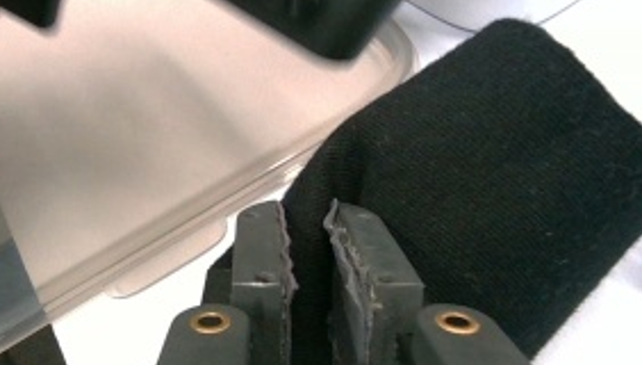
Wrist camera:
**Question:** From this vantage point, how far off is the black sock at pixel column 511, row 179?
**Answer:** The black sock at pixel column 511, row 179 appears at a camera distance of 11.1 centimeters.

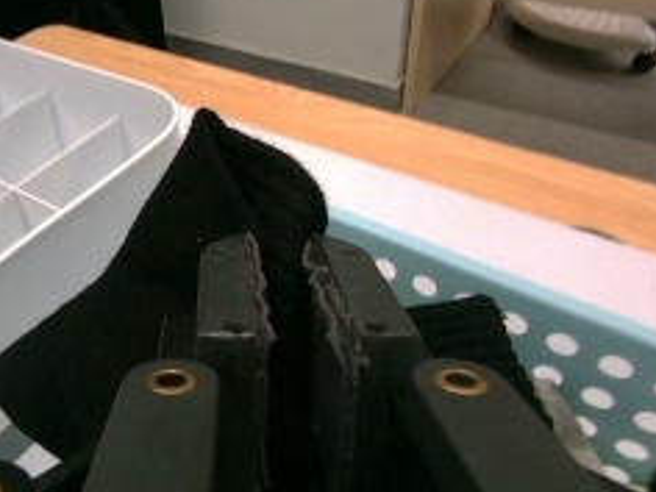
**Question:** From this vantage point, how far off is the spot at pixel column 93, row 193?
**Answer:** The spot at pixel column 93, row 193 appears at a camera distance of 23.5 centimeters.

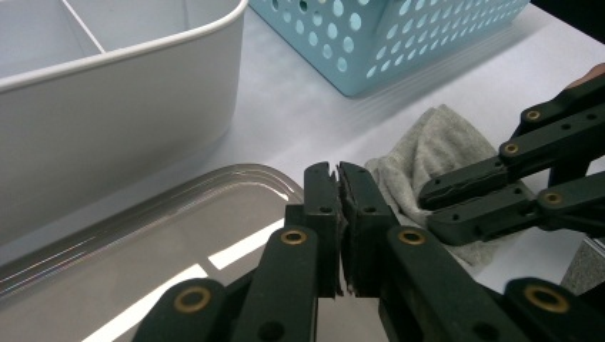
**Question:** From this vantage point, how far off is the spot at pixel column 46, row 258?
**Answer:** The spot at pixel column 46, row 258 appears at a camera distance of 12.5 centimeters.

